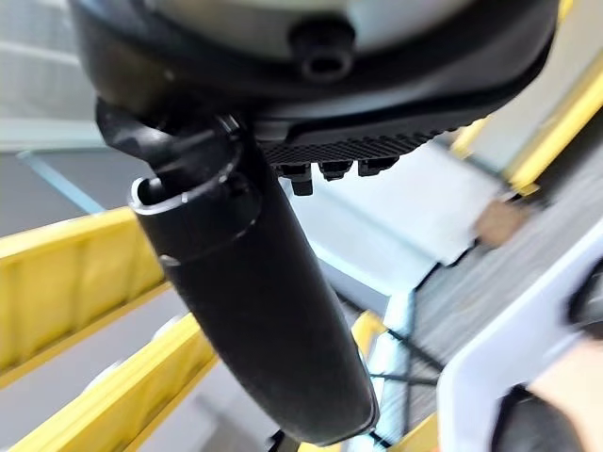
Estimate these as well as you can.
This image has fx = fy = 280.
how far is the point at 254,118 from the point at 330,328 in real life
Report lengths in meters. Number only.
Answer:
0.055
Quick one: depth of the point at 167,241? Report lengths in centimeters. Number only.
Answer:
6.0
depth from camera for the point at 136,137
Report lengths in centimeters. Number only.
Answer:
6.0
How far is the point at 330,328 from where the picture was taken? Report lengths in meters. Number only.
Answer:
0.075
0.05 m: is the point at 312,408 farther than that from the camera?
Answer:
yes
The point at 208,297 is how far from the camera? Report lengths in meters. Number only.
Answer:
0.065
